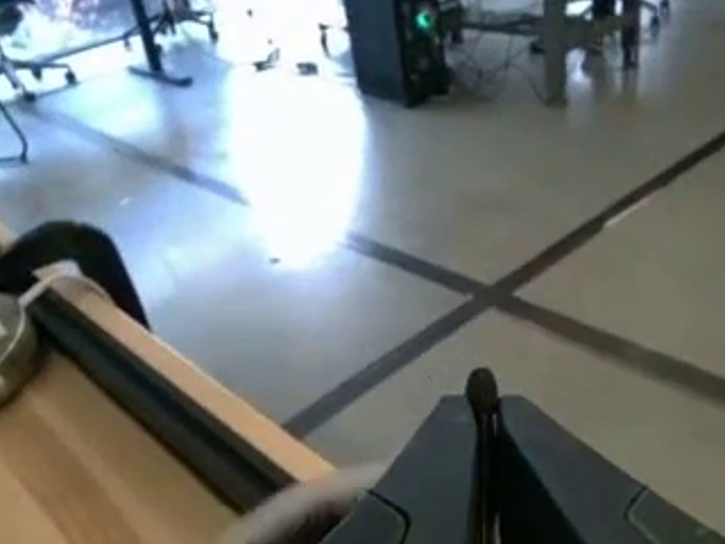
Operator: What's the depth to the spot at pixel <250, 14>? Reply in plain English.
Robot: Estimated at 15.5 feet.
Operator: Find the depth of the spot at pixel <429, 112>. Reply in plain English.
Robot: About 10.5 feet from the camera.
Operator: how far away is the spot at pixel <16, 119> from the camera in this shot
Reply in plain English.
Robot: Estimated at 13.4 feet.
Operator: Measured from the camera, is the spot at pixel <429, 211> farther than the spot at pixel <664, 62>?
Robot: no
Operator: The spot at pixel <195, 275> vs the spot at pixel <585, 12>: is the first one nearer the camera?
Robot: yes
Operator: How much is the distance from the spot at pixel <664, 62> to the spot at pixel <195, 275>? Reply in plain English.
Robot: Around 7.7 feet, point to point.
Operator: If you stretched a string from the spot at pixel <16, 119> straight to the spot at pixel <585, 12>, how long would it be? Reply in plain English.
Robot: roughly 9.7 feet
